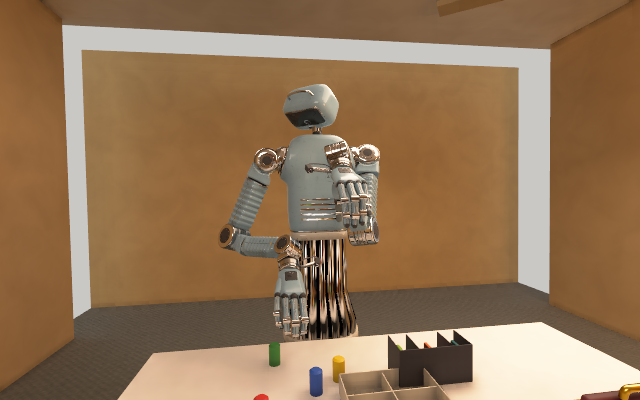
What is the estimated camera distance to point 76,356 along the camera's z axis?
2.289 m

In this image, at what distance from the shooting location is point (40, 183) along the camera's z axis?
7.351 feet

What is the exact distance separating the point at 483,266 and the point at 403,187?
1415mm

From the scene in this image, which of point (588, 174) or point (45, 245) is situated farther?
point (588, 174)

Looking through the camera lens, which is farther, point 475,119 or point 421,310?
point 475,119

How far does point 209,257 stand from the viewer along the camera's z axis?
3.411 meters

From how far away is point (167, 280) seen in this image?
11.017 feet

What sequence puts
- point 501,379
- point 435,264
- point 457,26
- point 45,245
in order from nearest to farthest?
point 501,379, point 45,245, point 457,26, point 435,264

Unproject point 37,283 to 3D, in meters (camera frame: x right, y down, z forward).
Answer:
(-1.973, 0.583, 2.195)

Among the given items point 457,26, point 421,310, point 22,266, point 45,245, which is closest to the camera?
point 22,266

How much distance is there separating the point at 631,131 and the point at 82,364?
4.361 metres

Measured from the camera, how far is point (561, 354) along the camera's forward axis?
0.856 metres

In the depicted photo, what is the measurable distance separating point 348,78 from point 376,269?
221.8cm

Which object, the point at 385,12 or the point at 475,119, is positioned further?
the point at 475,119

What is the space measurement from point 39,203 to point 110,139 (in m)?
1.222

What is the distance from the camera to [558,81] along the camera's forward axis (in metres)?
3.008

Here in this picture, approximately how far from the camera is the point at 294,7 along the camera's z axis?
7.870 ft

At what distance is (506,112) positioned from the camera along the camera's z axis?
151.19 inches

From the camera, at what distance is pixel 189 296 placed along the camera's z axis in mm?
3393

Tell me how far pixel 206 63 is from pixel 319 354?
3.343 meters

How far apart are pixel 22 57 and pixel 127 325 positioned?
2213 mm

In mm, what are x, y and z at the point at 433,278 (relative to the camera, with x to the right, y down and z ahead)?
(1361, 941, 3767)

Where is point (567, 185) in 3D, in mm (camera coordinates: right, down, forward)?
(2313, -135, 2936)
